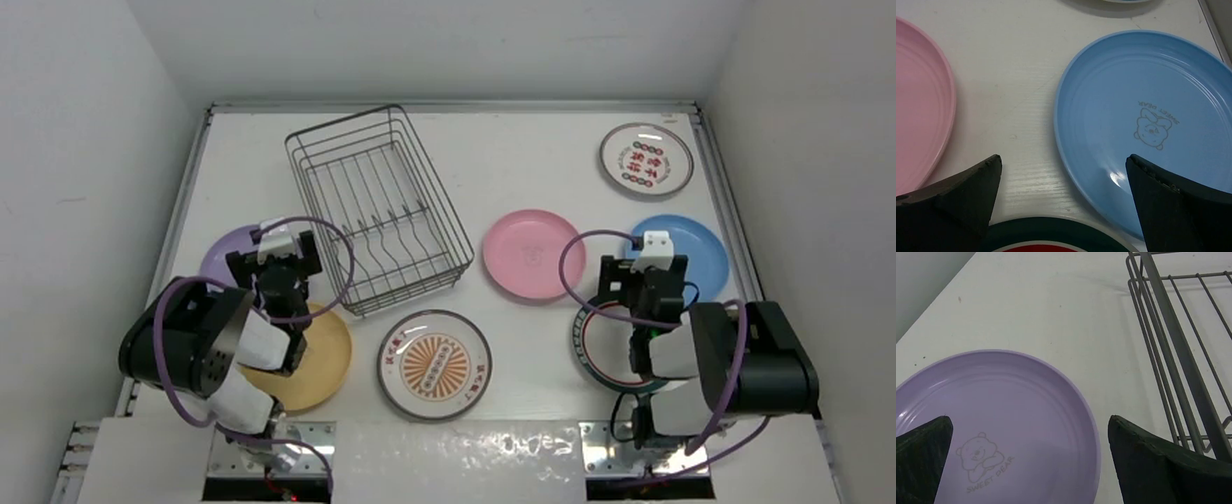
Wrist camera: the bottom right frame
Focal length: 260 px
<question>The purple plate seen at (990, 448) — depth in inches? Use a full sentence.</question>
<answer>The depth of the purple plate seen at (990, 448) is 8.9 inches.</answer>
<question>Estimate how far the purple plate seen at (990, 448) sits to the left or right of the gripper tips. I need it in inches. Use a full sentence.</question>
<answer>Lining my fingers up with the purple plate seen at (990, 448) takes a sideways move of 1.4 inches left.</answer>
